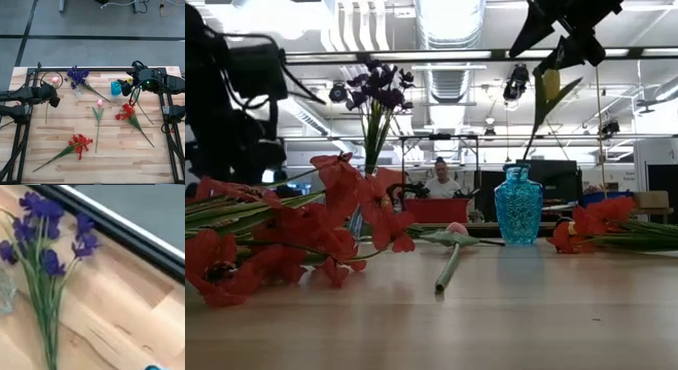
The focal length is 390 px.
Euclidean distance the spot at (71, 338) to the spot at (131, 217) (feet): 4.3
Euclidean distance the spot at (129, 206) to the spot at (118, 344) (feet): 4.5
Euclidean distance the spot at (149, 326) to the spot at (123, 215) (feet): 4.3
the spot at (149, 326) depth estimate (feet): 1.4
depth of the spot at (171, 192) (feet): 5.8
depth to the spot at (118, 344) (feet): 1.4
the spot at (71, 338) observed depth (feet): 1.4
